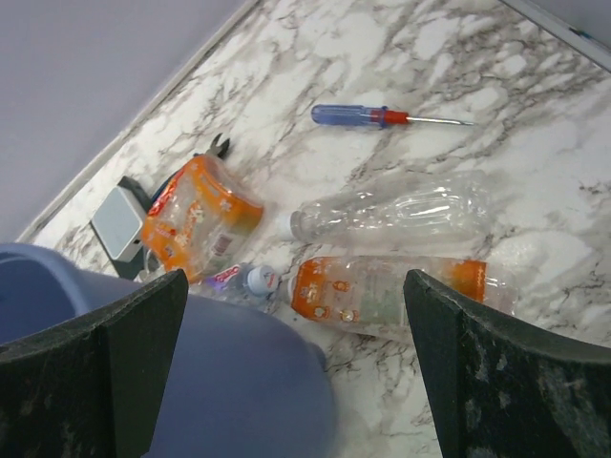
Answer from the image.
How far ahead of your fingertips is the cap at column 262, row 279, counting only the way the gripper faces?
140 mm.
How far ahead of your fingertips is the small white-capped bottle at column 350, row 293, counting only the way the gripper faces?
97 mm.
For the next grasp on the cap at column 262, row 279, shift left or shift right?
Left.
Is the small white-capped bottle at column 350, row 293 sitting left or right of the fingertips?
Right.
